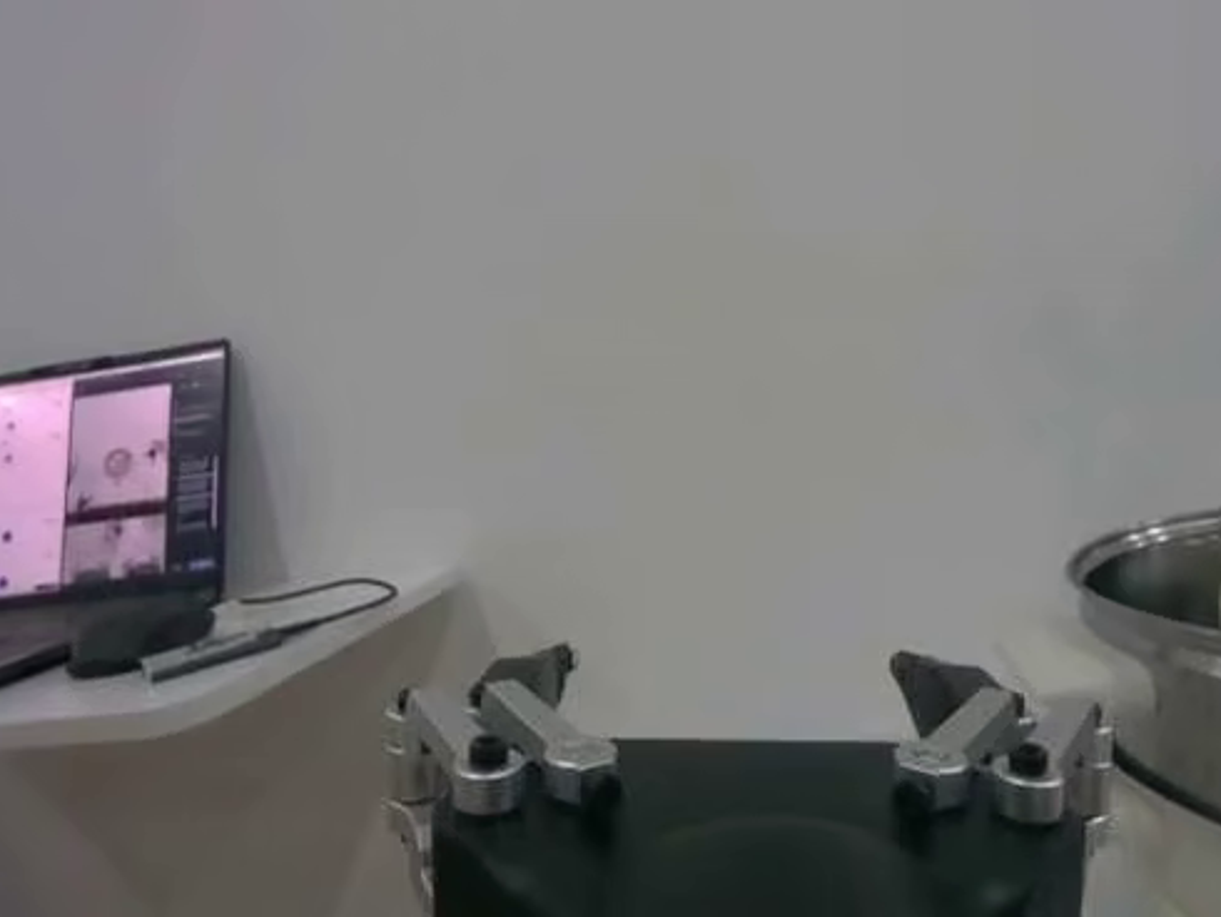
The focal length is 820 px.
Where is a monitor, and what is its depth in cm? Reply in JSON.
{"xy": [66, 467], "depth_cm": 83.2}
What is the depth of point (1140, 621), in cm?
31.8
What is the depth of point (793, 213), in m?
0.723
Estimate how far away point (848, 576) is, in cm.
72.5
